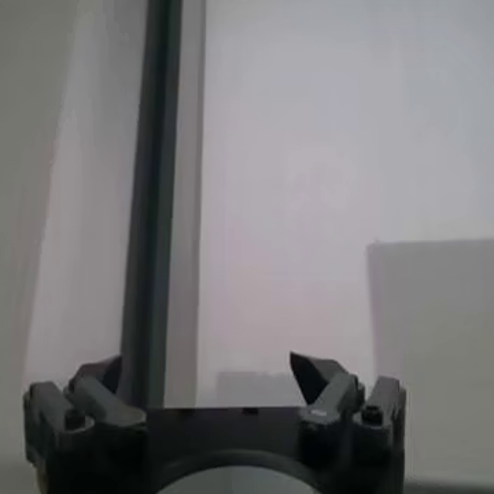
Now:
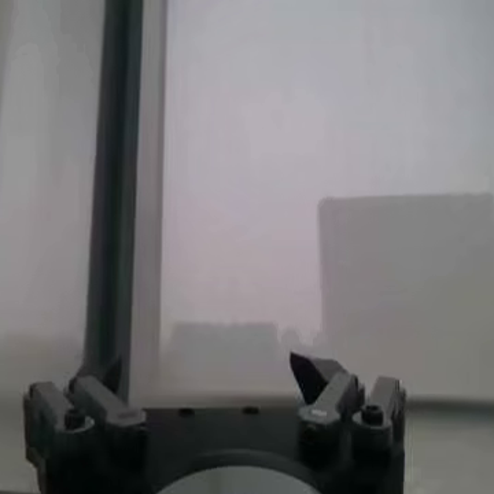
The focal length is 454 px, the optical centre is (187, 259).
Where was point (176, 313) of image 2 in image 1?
[216, 360]
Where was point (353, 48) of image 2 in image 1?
[396, 84]
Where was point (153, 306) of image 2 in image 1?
[189, 353]
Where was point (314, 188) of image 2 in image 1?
[359, 230]
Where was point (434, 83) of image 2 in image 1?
[487, 116]
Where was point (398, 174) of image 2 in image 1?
[451, 214]
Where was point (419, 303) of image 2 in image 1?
[480, 355]
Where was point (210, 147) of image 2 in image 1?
[248, 189]
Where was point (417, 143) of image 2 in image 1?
[471, 180]
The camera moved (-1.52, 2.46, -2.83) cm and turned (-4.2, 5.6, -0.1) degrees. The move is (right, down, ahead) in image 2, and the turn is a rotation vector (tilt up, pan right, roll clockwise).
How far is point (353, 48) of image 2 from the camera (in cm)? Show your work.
Match in image 1: (396, 84)
Lens distortion: small
With the camera's turn undone = (396, 84) rotated by (4.2, -5.6, 0.1) degrees = (350, 53)
Parallax in y = 53 − 48 = 5 px, too small to triangulate
Depth by eye ≈ 107.9 cm
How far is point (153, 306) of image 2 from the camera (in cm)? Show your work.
Match in image 1: (189, 353)
Lens distortion: small
With the camera's turn undone = (189, 353) rotated by (4.2, -5.6, 0.1) degrees = (145, 319)
Parallax in y = 319 − 306 = 13 px
Pixels from centre = 319 − 259 = 60 px
Depth = (focal length × move down − pixels from centre × move ahead) / parallax = (454 × 2.46 − 60 × (-2.83)) / 13 = (1116.84 − (-169.8)) / 13 = 1286.64 / 13 = 99.0 cm
